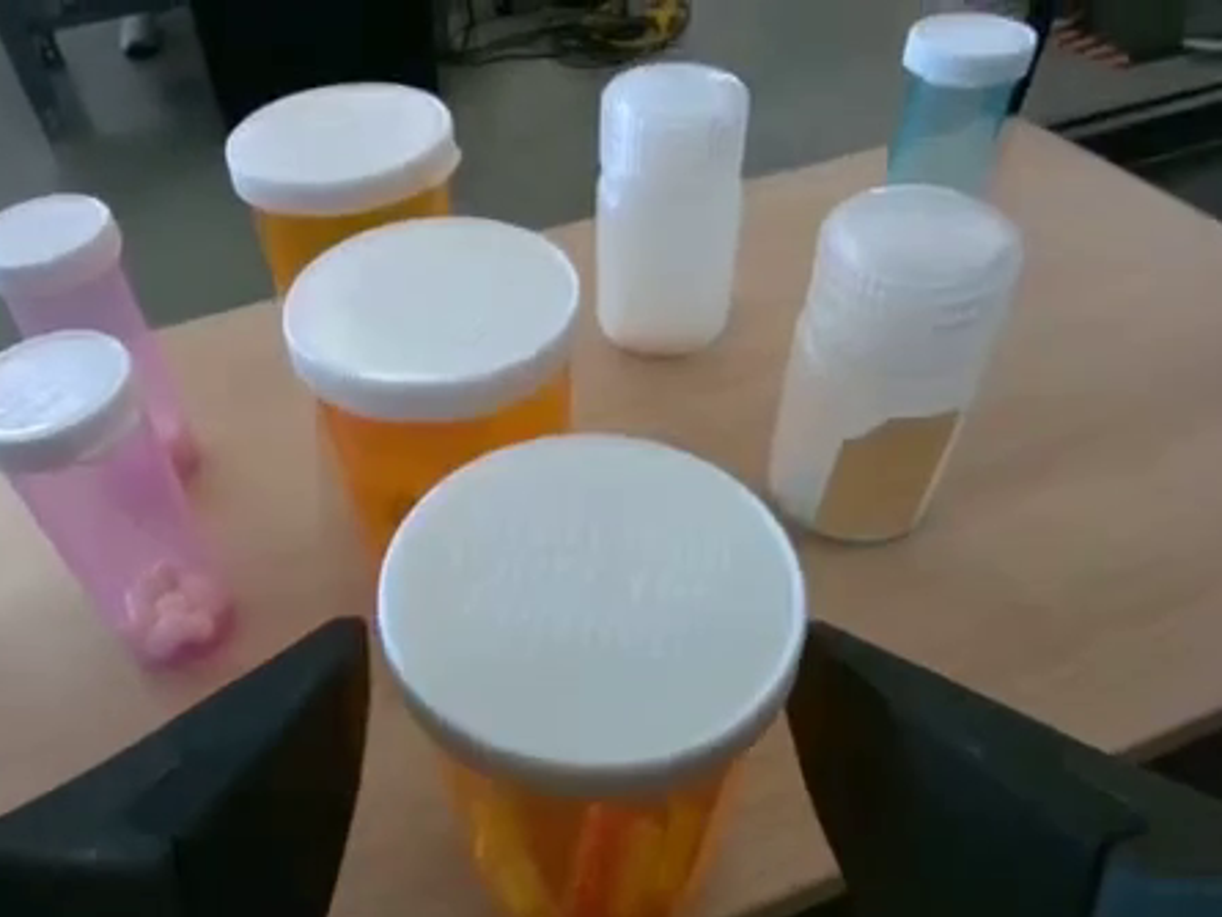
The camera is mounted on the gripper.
Input: For which would a laser rangefinder at the camera measure a shorter light flight time: the pink bottle at pixel column 48, row 413 or the pale blue bottle at pixel column 970, row 50?
Options: the pale blue bottle | the pink bottle
Output: the pink bottle
Input: Towing the pale blue bottle at pixel column 970, row 50 and the pink bottle at pixel column 48, row 413 away from the lens together, is the pale blue bottle at pixel column 970, row 50 the trailing one?
Options: yes | no
Output: no
Input: If the pale blue bottle at pixel column 970, row 50 were turned to face away from the white-capped bottle at pixel column 676, row 100, which way would it face in the image, right or left?
Options: right | left
Output: right
Input: Turn the picture upside down. Is the white-capped bottle at pixel column 676, row 100 now to the left or right of the pale blue bottle at pixel column 970, row 50?
Options: left | right
Output: right
Input: After a quarter turn clockwise of the image, which of the pink bottle at pixel column 48, row 413 or the pale blue bottle at pixel column 970, row 50 lies closer to the left edge?
Options: the pale blue bottle | the pink bottle
Output: the pink bottle
